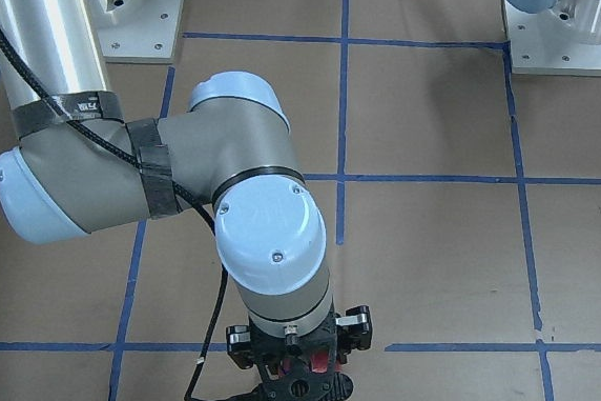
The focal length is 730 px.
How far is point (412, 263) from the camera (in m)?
0.912
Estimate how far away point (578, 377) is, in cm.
84.9
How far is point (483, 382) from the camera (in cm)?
83.9
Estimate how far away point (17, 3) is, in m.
0.533
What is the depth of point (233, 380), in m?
0.829
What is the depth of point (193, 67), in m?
1.047
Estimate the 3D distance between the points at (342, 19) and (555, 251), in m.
0.482
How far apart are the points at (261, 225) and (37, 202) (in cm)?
17.5
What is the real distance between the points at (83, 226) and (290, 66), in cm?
55.1
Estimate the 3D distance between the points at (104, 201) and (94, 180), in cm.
1.7
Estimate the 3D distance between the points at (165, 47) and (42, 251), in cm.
34.2
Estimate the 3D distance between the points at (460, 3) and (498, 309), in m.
0.522
